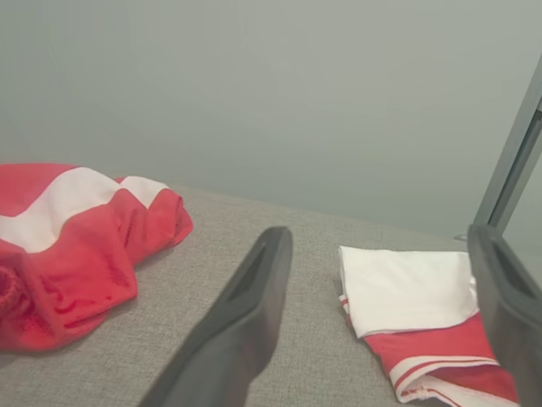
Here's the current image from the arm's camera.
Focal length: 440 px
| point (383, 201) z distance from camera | 0.737 metres |
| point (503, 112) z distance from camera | 0.648 metres |
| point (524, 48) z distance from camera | 0.604 metres |
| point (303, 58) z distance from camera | 0.655 metres |
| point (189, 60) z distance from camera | 0.676 metres |
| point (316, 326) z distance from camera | 0.294 metres |
